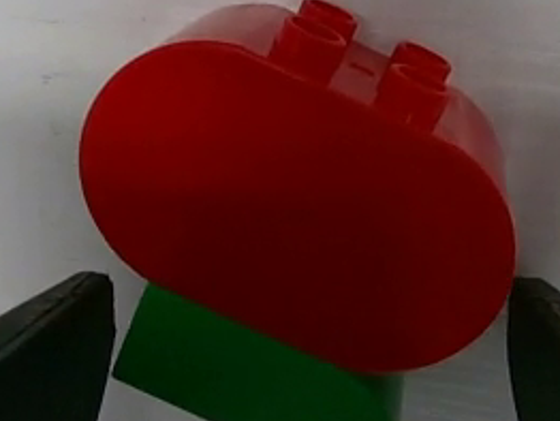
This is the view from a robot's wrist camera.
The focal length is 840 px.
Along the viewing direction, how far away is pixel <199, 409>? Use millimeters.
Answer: 133 mm
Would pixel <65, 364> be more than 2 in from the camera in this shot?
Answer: Yes
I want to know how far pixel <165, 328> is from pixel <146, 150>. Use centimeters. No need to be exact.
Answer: 3 cm
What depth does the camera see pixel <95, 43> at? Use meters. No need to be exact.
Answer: 0.15 m
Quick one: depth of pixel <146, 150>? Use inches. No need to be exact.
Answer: 5 in
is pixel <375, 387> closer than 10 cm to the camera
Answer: No
